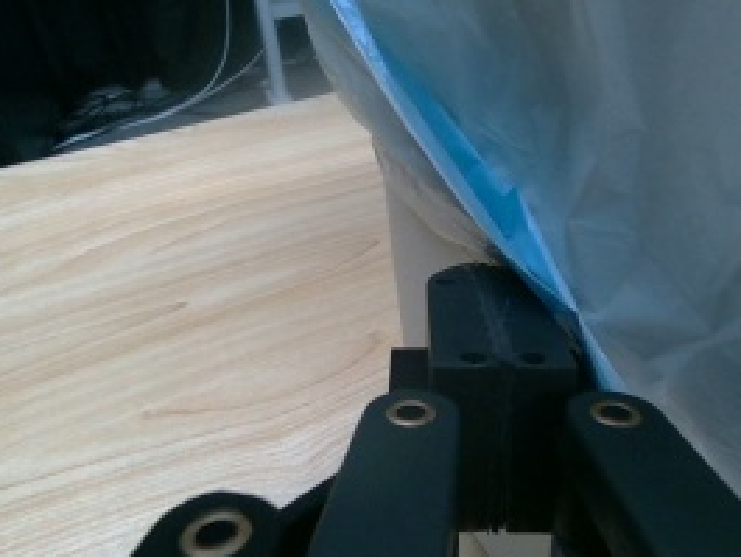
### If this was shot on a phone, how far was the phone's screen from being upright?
Roughly 42 deg

